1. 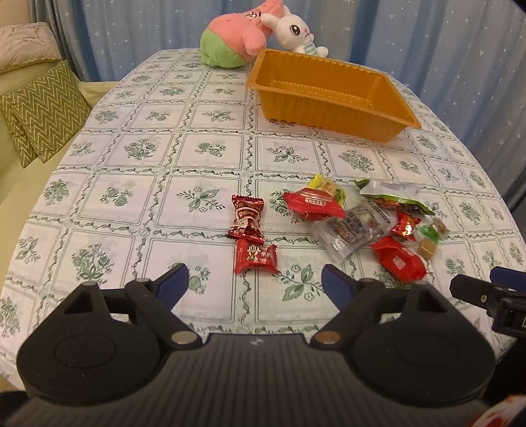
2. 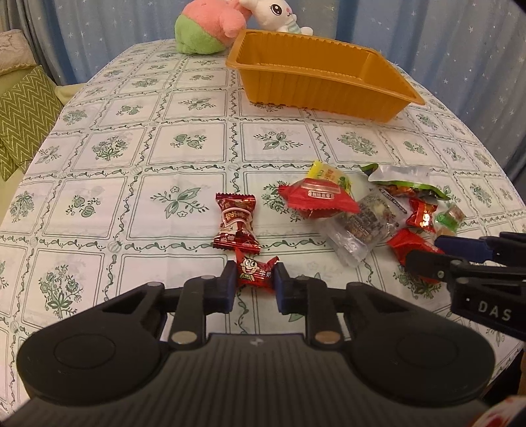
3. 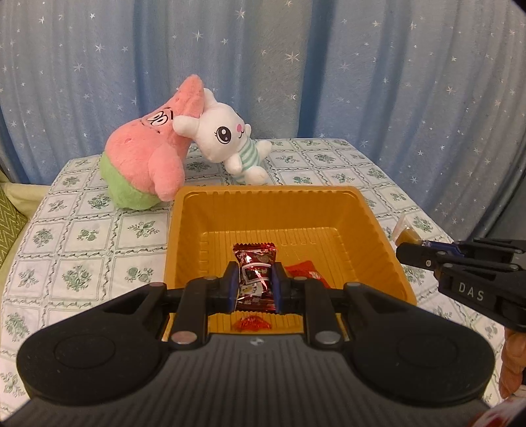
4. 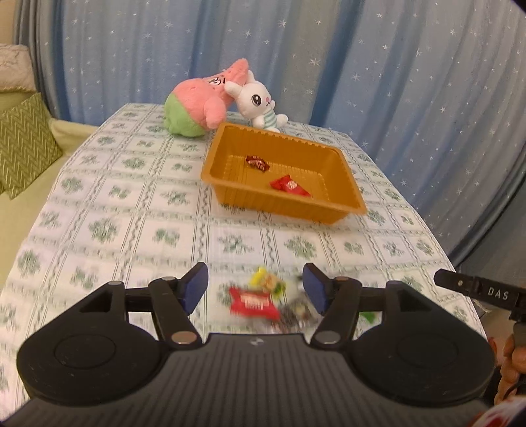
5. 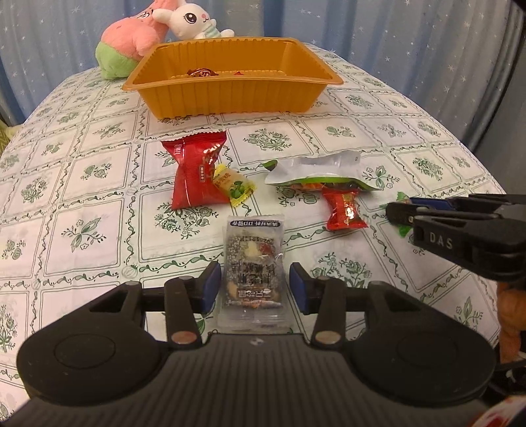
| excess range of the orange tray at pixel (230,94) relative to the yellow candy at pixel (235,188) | 66 millimetres. |
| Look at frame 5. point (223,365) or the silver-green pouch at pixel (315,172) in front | Point (223,365). |
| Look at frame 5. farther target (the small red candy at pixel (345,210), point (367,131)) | Point (367,131). |
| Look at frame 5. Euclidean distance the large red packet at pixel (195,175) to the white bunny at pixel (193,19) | 433 millimetres. |
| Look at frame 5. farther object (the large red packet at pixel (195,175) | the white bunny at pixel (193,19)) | The white bunny. |
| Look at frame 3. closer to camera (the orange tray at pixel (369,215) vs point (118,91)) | The orange tray at pixel (369,215). |
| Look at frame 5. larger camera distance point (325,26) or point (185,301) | Point (325,26). |
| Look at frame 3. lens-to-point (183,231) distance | 283 millimetres. |
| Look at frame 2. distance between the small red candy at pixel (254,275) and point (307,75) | 229 millimetres. |
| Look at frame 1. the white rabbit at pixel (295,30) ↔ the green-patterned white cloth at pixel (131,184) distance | 483 millimetres. |
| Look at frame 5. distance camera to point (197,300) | 90 millimetres. |
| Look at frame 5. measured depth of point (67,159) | 245 millimetres. |
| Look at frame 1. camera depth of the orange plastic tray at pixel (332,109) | 313 millimetres. |
